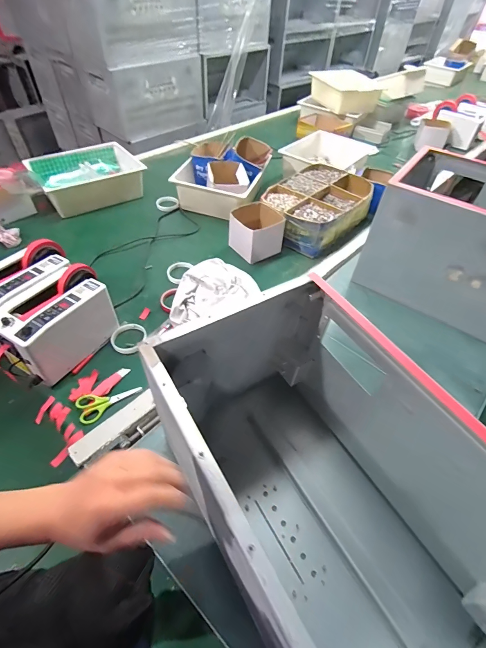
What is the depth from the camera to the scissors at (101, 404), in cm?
70.1
